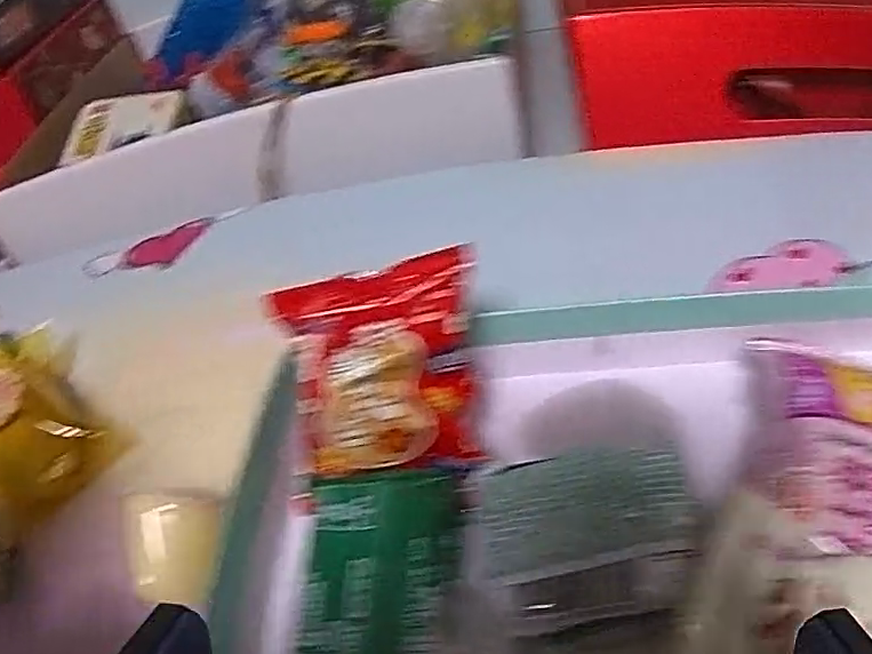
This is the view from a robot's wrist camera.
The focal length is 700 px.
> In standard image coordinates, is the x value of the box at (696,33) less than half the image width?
No
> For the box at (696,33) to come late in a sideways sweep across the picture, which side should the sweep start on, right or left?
Left
